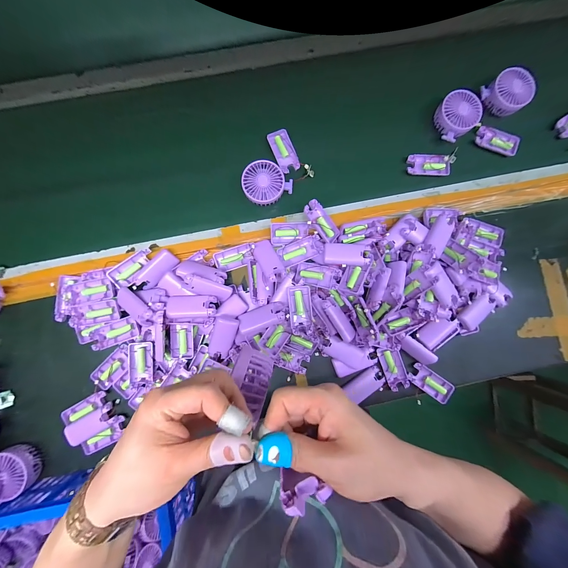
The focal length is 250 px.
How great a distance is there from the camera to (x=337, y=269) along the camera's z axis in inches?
19.53

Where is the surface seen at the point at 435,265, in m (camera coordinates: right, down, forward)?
(0.302, -0.037, 0.491)

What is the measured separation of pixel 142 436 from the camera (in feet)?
0.56

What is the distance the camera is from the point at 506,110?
0.54m

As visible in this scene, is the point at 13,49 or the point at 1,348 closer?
the point at 1,348

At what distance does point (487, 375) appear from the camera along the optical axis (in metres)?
0.58

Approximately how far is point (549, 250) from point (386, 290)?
0.41m

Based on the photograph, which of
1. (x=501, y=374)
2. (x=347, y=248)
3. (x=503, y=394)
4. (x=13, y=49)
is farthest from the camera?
(x=503, y=394)

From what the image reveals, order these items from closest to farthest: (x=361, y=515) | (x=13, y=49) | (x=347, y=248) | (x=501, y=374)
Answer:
(x=361, y=515), (x=347, y=248), (x=501, y=374), (x=13, y=49)

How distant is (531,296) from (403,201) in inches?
13.86

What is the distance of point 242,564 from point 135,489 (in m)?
0.11

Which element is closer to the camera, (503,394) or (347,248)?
(347,248)

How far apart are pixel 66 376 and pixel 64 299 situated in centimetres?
17.5

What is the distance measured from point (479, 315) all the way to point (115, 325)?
75.6 centimetres

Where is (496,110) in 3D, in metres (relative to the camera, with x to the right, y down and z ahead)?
(0.475, -0.387, 0.549)

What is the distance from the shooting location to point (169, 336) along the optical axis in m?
0.50

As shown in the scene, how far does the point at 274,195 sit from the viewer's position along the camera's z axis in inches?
20.04

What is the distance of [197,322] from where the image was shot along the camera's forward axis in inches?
19.12

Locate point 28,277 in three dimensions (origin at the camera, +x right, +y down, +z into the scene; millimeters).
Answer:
(-530, -13, 511)

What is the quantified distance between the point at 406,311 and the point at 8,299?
821 millimetres

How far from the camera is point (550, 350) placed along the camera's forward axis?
0.53 metres

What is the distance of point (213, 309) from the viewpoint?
478 millimetres
